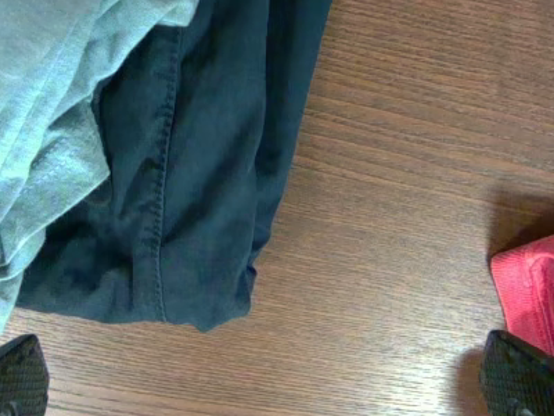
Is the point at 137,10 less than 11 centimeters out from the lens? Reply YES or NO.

NO

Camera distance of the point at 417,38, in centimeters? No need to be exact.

20 centimeters

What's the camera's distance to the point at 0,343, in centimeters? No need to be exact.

25 centimeters

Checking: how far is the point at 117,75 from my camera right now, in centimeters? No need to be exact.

16 centimeters

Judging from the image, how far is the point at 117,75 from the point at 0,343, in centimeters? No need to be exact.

18 centimeters

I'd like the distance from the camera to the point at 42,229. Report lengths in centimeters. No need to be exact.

17 centimeters

